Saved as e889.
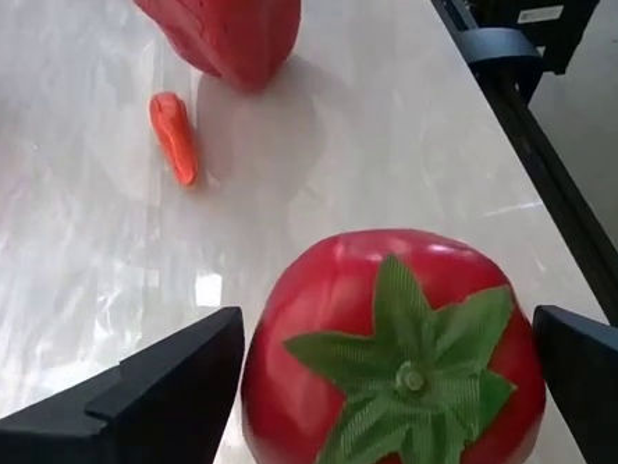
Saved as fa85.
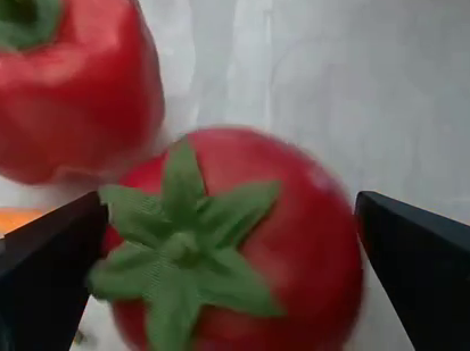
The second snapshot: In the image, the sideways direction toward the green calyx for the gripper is left.
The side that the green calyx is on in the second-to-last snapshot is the right.
